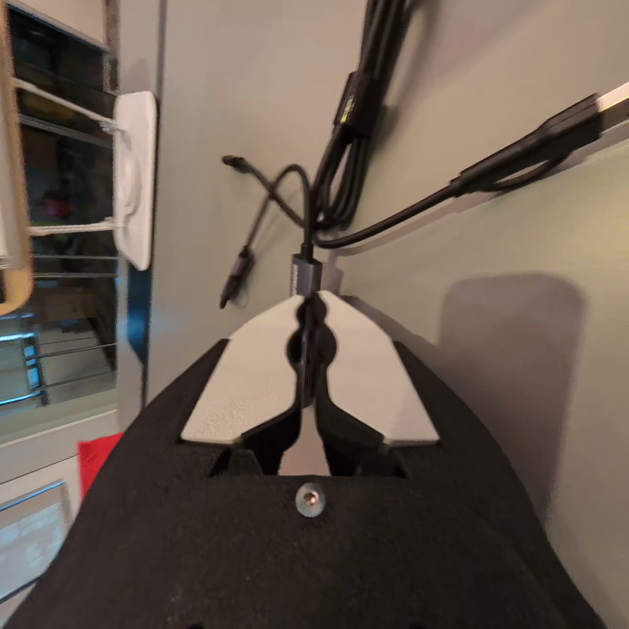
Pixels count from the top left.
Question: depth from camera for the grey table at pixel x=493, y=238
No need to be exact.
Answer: It's about 11 centimetres away.

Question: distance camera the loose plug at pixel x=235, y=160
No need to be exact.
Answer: 21 centimetres, roughly.

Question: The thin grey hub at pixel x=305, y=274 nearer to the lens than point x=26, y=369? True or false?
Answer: true

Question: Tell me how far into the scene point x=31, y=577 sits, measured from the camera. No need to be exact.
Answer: 189 centimetres.

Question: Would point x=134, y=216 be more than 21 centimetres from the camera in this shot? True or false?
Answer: true

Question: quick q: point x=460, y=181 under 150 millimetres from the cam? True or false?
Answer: true

